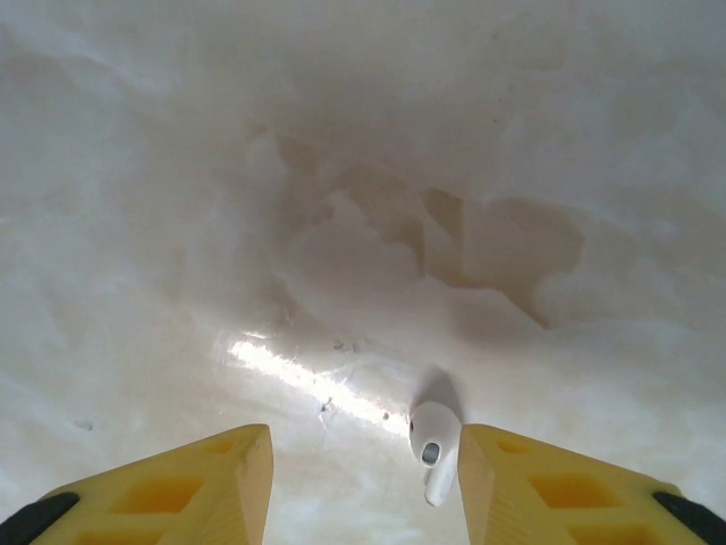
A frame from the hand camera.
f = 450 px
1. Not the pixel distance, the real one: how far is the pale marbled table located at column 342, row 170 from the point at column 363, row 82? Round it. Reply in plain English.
I'd say 2 cm.
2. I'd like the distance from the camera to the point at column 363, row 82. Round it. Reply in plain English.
10 cm or so.
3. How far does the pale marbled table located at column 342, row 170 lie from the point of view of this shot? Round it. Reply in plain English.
Depth: 11 cm.
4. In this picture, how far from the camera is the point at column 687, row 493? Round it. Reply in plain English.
The depth is 12 cm.
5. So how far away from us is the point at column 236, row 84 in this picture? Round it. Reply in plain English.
Somewhere near 10 cm.
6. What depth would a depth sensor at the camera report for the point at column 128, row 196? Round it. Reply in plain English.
11 cm or so.
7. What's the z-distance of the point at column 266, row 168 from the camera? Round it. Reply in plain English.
Roughly 11 cm.
